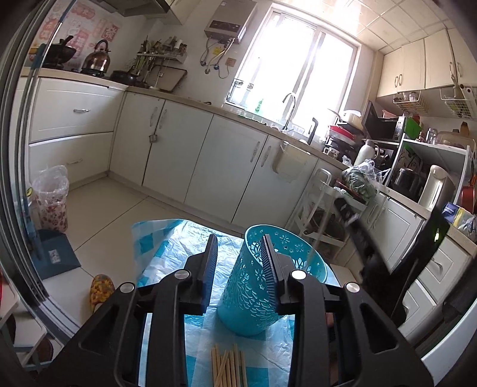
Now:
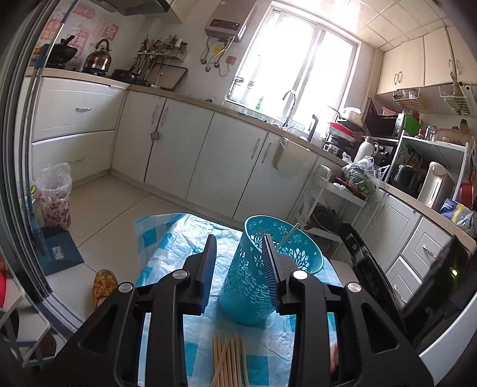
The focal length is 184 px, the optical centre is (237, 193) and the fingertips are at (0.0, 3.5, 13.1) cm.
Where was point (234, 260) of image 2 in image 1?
[234, 272]
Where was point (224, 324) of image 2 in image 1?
[223, 336]
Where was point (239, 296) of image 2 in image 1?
[239, 308]
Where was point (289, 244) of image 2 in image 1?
[291, 253]
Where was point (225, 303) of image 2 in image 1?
[224, 315]
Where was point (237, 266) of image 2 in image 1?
[236, 279]
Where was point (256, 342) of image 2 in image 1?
[256, 354]
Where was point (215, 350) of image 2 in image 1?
[214, 363]
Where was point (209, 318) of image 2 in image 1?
[208, 330]
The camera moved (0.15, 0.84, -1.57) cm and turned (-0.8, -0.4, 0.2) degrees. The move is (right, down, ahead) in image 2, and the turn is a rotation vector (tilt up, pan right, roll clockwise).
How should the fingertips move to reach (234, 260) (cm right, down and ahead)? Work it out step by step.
Match in image 1: (234, 272)
Lens distortion: small
Without the rotation = (234, 272) rotated by (0.8, 0.4, -0.2) degrees = (236, 269)
Shift in y = 269 - 260 = 9 px, too small to triangulate
Estimated depth ≈ 25.1 cm
Right of the camera ≈ -0.4 cm
Down from the camera ≈ 9.6 cm
Offset = (right, down, depth) - fingertips = (-0.4, 9.6, 25.1) - (0.0, 3.5, 13.1) = (-0.4, 6.1, 12.0) cm
Between the fingers? no
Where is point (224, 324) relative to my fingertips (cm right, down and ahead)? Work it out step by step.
Match in image 1: (223, 336)
Lens distortion: too large to triangulate
Estimated depth ≈ 24.1 cm
Right of the camera ≈ -2.0 cm
Down from the camera ≈ 21.0 cm
Offset = (right, down, depth) - fingertips = (-2.0, 21.0, 24.1) - (0.0, 3.5, 13.1) = (-2.0, 17.5, 11.0) cm
Between the fingers? no
